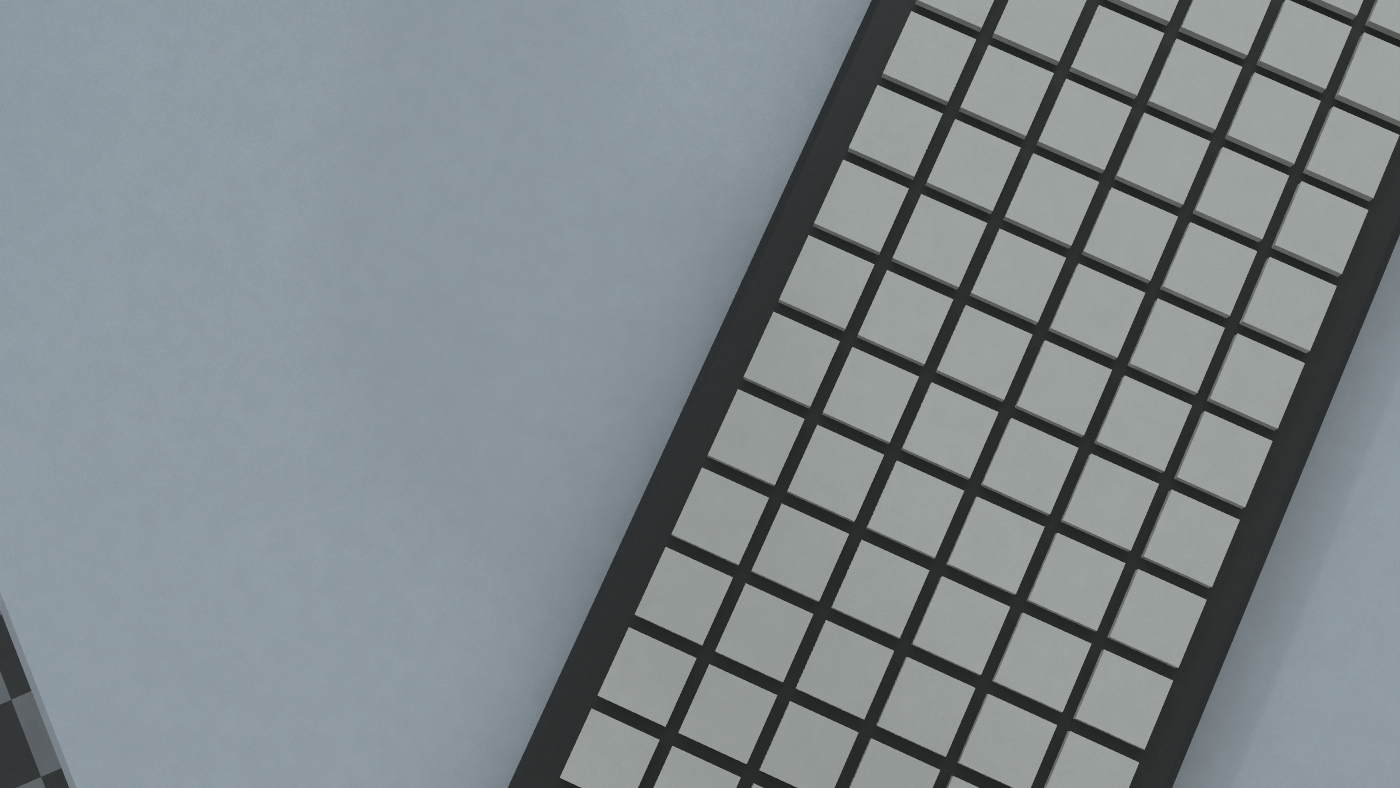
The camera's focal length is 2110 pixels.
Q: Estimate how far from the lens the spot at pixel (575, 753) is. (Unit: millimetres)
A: 450
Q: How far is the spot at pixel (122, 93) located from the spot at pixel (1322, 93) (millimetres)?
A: 275
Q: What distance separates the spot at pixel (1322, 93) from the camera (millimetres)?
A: 477
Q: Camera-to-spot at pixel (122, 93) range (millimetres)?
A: 490
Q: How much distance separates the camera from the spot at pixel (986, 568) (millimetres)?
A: 457
